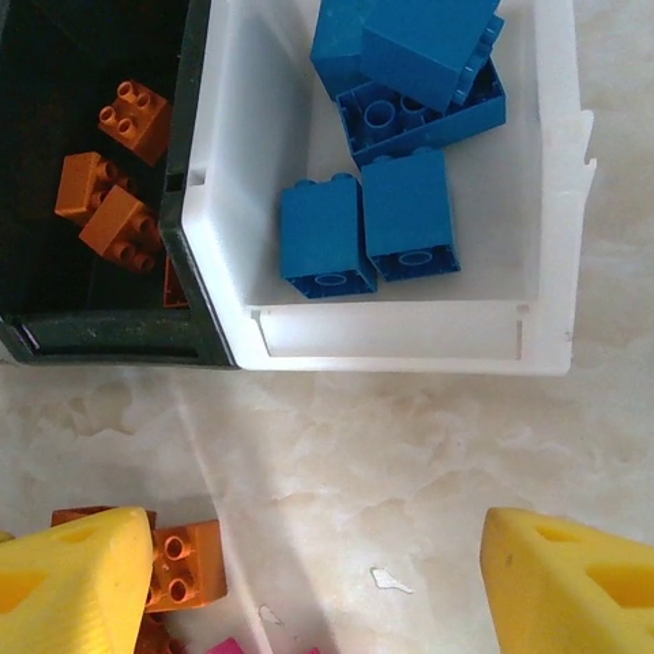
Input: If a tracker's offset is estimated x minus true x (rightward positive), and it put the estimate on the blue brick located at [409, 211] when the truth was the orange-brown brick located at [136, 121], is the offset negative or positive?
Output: positive
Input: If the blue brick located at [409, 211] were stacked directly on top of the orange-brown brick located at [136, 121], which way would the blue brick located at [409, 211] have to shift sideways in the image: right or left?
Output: left
